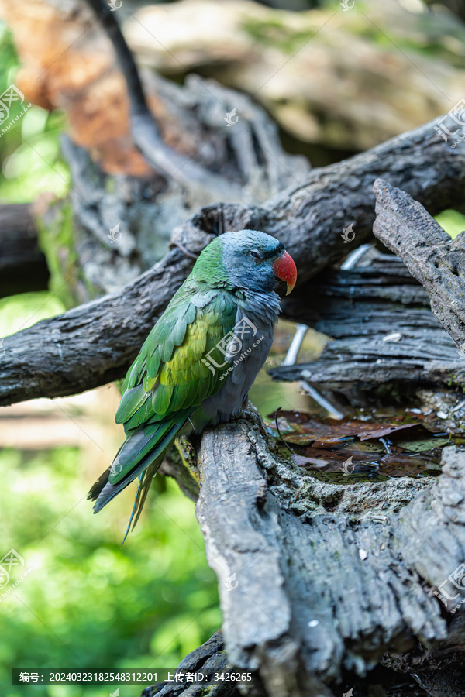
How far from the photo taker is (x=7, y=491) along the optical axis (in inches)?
269

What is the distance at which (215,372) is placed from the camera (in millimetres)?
2100

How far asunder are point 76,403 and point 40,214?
297cm

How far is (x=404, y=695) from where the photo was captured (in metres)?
1.66

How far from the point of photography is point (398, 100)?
17.7ft

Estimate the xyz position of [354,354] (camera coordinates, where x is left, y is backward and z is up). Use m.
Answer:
(-0.70, -2.95, -0.03)

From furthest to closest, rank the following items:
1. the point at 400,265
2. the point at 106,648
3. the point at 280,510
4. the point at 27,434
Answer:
the point at 27,434
the point at 106,648
the point at 400,265
the point at 280,510

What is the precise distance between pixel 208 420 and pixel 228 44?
520 cm

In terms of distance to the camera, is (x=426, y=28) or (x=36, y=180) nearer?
(x=426, y=28)

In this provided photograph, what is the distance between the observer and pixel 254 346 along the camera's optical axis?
7.22 feet

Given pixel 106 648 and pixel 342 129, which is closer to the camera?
pixel 106 648

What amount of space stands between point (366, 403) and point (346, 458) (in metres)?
0.75

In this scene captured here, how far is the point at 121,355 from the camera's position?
110 inches

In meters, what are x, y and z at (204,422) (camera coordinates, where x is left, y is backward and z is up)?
(0.12, -2.25, -0.32)

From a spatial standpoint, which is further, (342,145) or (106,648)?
(342,145)

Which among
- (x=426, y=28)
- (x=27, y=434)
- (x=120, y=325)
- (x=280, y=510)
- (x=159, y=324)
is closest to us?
(x=280, y=510)

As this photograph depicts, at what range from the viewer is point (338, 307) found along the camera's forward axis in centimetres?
328

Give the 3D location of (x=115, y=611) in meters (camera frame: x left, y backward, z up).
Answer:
(1.09, -4.79, -2.45)

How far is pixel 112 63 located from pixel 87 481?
4935 mm

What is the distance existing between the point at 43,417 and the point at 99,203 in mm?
5001

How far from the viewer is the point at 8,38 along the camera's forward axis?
5.73 m

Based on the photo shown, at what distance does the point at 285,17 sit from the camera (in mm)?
5938

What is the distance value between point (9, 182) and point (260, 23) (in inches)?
153
